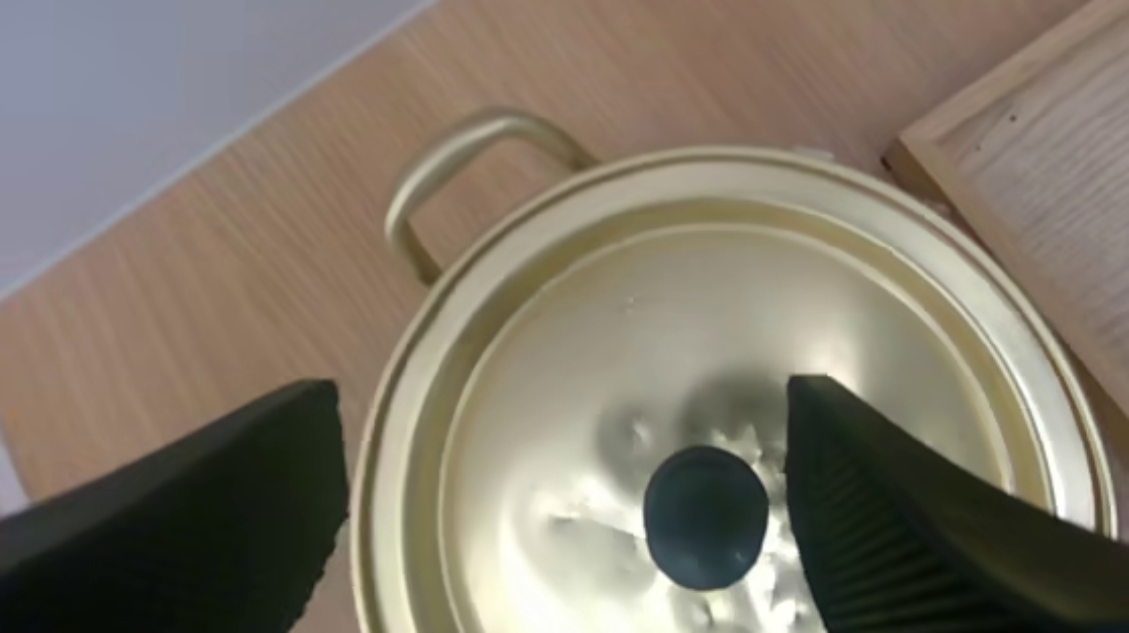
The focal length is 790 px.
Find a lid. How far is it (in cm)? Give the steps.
Position in the image: (595, 358)
Endpoints: (367, 423), (1093, 423)
Span in pixels = 1093 - 367 = 726 px
True span ≈ 16.3 cm
Distance from the camera = focal length * true span / span in pixels = 790 * 16.3 / 726 = 17.7 cm
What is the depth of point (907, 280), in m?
0.182
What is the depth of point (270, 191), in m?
0.278
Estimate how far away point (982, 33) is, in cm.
26.4
